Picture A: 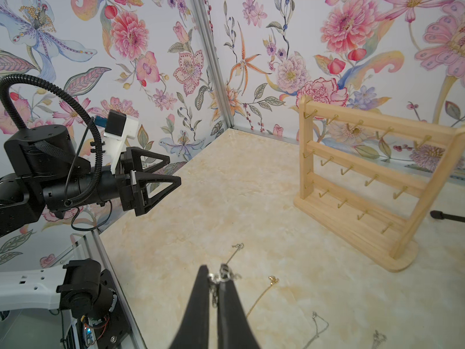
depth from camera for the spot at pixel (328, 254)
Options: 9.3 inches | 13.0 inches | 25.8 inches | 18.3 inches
18.3 inches
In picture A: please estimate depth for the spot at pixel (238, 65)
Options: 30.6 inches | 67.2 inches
30.6 inches
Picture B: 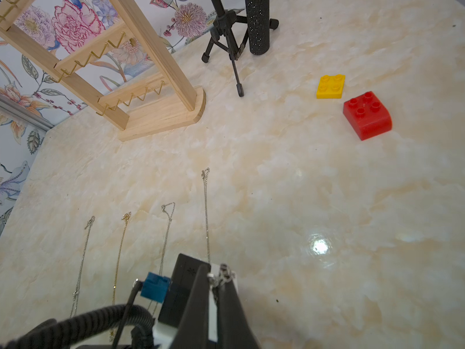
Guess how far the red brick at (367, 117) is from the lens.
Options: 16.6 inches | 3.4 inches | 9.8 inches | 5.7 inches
9.8 inches
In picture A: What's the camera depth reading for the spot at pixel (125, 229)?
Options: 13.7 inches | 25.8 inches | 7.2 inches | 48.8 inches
25.8 inches
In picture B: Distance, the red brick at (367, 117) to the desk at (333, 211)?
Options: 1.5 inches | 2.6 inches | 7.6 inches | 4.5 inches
4.5 inches
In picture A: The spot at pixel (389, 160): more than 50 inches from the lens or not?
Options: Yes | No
No
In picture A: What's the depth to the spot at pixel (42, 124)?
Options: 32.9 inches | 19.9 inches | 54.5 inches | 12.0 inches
19.9 inches
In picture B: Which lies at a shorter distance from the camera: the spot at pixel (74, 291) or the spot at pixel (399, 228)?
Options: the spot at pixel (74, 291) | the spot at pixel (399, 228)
the spot at pixel (399, 228)
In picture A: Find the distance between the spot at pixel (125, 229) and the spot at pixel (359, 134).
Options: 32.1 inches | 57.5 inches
32.1 inches
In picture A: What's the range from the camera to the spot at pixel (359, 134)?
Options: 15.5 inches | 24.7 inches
24.7 inches
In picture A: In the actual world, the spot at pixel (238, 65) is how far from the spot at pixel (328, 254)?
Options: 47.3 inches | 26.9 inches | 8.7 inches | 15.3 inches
26.9 inches
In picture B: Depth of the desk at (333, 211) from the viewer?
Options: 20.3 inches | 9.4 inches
9.4 inches
